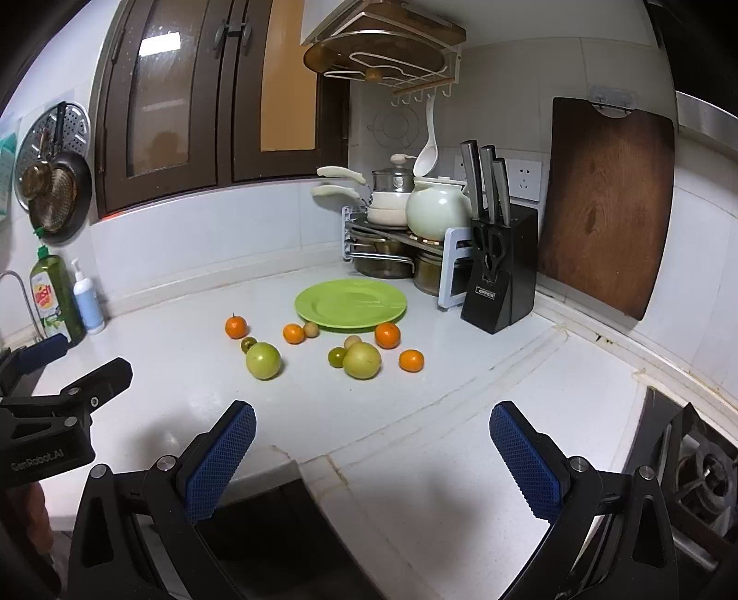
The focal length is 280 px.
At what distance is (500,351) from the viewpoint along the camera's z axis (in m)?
0.441

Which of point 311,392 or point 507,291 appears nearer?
point 311,392

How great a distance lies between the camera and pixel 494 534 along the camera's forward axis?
183mm

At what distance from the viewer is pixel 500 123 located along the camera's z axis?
502mm

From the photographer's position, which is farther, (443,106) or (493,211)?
(443,106)

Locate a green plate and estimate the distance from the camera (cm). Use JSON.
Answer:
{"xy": [351, 305], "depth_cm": 57.5}

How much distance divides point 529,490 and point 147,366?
1.728 feet

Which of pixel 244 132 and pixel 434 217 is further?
pixel 244 132

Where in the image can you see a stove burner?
[701, 471]

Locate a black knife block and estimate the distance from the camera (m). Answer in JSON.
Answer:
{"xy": [501, 277], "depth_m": 0.454}

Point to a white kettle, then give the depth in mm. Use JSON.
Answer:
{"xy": [438, 208], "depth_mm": 504}

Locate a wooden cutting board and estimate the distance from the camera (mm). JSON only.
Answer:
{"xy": [604, 203], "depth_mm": 356}

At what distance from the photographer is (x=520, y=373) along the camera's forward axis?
0.390 meters

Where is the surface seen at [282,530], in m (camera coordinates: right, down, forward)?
(-0.089, 0.210, 0.213)

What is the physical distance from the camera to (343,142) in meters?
0.759

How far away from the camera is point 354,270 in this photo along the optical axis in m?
0.768

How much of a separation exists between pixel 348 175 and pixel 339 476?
0.663m

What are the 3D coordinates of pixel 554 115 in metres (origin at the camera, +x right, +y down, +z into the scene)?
(0.360, -0.401, 0.371)

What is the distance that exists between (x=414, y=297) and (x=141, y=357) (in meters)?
0.580

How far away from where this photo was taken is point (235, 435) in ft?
0.286

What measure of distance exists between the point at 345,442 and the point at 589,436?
31.3 centimetres

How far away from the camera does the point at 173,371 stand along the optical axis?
36.4 cm
